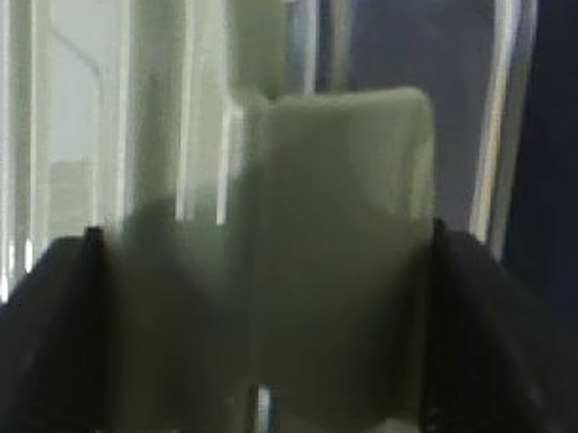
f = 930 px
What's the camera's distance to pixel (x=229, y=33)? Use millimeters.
~94 millimeters
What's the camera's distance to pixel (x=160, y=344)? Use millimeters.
~109 millimeters
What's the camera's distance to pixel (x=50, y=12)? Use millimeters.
~142 millimeters
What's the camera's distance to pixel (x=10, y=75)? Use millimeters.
~160 millimeters
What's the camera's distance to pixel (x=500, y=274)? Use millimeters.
~103 millimeters
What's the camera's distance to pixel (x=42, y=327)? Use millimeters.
~92 millimeters
